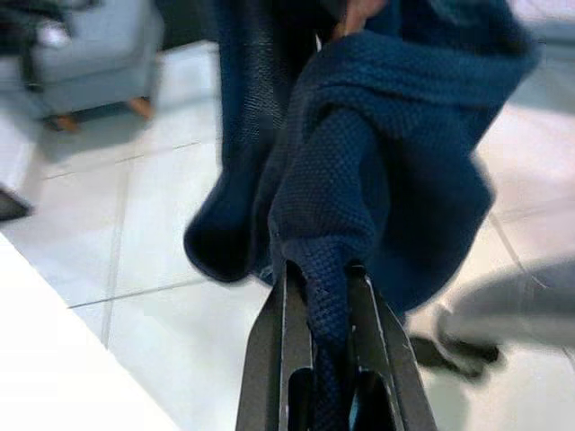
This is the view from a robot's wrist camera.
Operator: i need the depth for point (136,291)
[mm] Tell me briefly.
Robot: From the viewpoint of this photo, point (136,291) is 992 mm away.
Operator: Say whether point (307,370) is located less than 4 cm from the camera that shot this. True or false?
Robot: false
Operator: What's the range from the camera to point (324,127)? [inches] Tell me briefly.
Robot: Point (324,127) appears at a camera distance of 3.2 in.
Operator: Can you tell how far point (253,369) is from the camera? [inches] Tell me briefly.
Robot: The range from the camera to point (253,369) is 2.7 in.
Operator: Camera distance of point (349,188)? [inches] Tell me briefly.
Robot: Point (349,188) lies at roughly 3.1 in from the camera.
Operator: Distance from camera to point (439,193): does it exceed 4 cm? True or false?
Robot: true
